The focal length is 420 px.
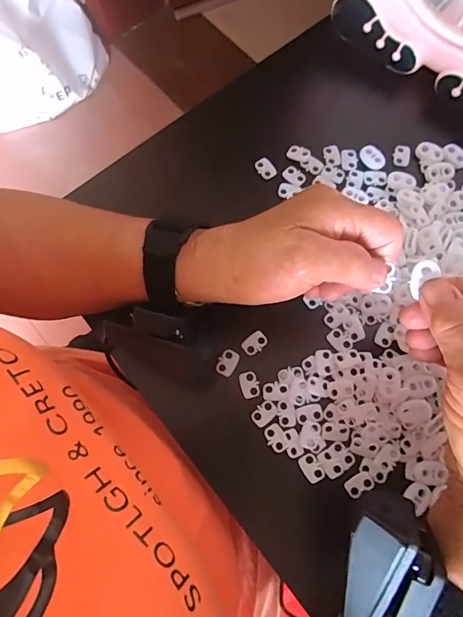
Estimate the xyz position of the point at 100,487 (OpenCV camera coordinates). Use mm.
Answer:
(-64, 88, 209)

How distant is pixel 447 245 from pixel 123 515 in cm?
28.3

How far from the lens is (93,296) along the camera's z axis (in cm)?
27.4

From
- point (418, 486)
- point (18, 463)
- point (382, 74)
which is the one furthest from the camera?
point (382, 74)

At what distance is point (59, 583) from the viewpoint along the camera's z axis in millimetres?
166

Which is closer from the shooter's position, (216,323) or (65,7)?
(216,323)

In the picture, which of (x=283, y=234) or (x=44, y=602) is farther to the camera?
(x=283, y=234)

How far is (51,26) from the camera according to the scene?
3.878 feet

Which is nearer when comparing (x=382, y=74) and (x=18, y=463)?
(x=18, y=463)

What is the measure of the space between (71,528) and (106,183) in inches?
10.86

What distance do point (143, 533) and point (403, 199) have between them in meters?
0.29

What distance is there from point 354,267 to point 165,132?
0.23m

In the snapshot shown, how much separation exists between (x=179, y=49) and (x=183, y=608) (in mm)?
1668

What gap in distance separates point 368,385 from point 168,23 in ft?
4.95

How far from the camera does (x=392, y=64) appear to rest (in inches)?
14.23

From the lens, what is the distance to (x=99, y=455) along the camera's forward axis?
22.2cm

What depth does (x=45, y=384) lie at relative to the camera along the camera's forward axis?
22.7cm

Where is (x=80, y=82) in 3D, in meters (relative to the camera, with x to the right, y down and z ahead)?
(-0.451, -0.678, 1.272)

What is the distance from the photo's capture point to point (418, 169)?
35.1 centimetres

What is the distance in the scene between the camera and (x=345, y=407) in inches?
11.73

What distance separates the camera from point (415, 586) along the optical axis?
0.20m

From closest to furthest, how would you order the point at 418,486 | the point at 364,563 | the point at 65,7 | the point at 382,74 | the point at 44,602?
the point at 44,602 < the point at 364,563 < the point at 418,486 < the point at 382,74 < the point at 65,7

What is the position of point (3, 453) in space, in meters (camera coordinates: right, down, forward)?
(-0.099, 0.063, 0.184)
